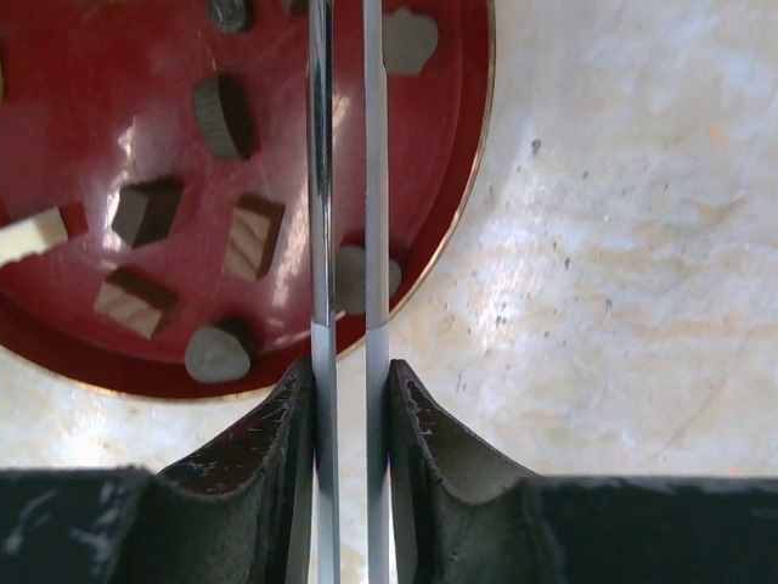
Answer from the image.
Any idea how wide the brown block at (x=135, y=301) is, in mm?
35 mm
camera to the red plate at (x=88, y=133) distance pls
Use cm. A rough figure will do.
24 cm
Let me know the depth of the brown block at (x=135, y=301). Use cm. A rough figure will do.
26 cm
